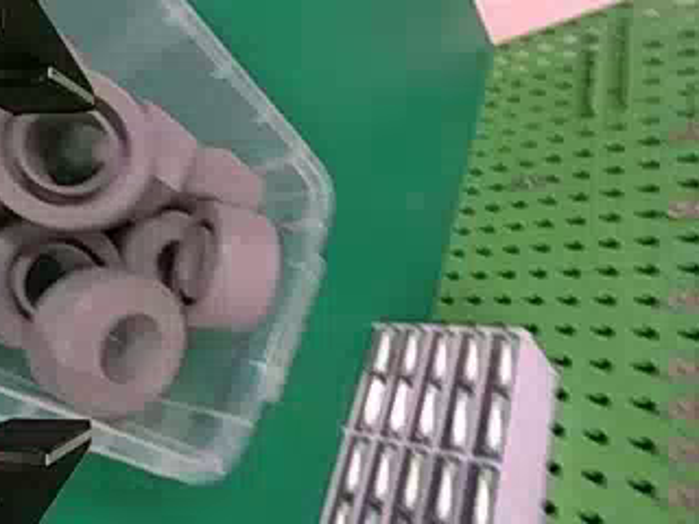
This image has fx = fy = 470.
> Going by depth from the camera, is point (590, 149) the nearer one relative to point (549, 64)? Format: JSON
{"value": true}
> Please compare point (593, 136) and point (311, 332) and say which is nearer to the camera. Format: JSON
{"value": "point (311, 332)"}
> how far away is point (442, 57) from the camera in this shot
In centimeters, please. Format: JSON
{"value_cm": 96.5}
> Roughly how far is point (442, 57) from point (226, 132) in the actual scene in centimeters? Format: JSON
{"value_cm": 70.1}
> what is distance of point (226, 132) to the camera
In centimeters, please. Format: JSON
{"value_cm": 40.0}
